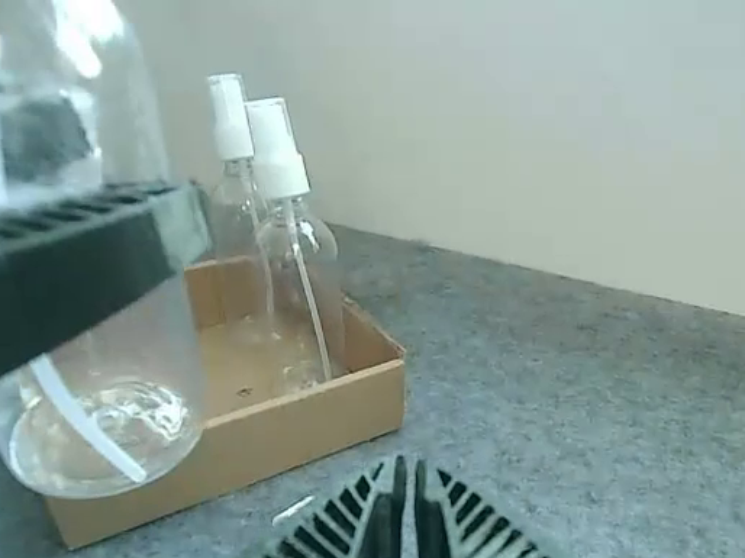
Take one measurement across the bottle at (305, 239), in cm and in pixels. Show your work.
Real size ≈ 3.2 cm
Edge pixels: (262, 247), (332, 235)
Size in the image = √((332 − 262)² + (247 − 235)²) = 71 px
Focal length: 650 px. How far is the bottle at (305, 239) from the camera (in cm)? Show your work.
Depth = focal length × real size / size in the image = 650 × 3.2 / 71 = 29.3 cm
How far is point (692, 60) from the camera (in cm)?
38.0
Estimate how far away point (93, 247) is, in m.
0.090
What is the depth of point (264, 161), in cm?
28.2
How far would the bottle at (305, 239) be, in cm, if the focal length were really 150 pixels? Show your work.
Depth = focal length × real size / size in the image = 150 × 3.2 / 71 = 6.8 cm
